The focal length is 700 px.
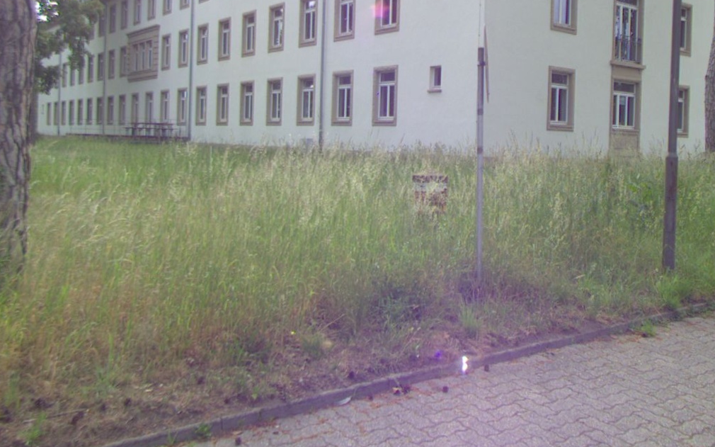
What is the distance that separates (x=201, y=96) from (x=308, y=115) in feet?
40.0

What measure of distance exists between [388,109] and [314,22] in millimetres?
6427

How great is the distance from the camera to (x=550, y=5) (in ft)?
79.6

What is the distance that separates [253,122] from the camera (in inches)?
1413

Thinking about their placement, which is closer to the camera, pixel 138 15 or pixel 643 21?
pixel 643 21

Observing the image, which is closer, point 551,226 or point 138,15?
point 551,226

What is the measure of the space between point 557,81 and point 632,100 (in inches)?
205

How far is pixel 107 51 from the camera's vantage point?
5564 cm

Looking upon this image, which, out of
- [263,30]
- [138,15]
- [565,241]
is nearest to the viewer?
[565,241]

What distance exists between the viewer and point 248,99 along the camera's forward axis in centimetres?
3650

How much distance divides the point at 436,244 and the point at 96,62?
191ft

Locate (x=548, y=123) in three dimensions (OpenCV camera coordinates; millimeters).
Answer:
(6900, -3439, 24798)

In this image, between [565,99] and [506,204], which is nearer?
[506,204]

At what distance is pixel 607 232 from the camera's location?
22.2ft

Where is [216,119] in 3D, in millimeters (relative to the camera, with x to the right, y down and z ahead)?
(-7921, -5650, 39515)

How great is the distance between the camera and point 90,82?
195 feet

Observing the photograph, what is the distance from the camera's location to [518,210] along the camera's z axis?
7005mm

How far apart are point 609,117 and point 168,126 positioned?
89.4 ft

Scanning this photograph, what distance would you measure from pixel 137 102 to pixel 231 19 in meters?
15.4

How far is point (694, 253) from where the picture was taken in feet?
22.0

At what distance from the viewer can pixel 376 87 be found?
27436mm

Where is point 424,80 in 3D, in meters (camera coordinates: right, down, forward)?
(2.43, -4.98, 25.07)

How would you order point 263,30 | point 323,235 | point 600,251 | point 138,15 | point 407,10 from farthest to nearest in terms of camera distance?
point 138,15 > point 263,30 > point 407,10 > point 600,251 > point 323,235
